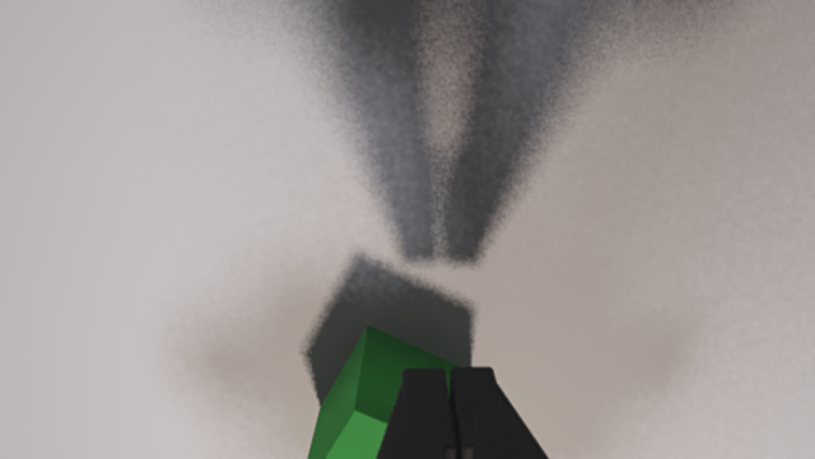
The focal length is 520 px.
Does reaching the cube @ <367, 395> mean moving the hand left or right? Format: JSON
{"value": "left"}
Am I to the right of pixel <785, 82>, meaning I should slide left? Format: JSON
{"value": false}
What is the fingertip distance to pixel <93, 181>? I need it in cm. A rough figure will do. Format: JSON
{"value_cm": 10}
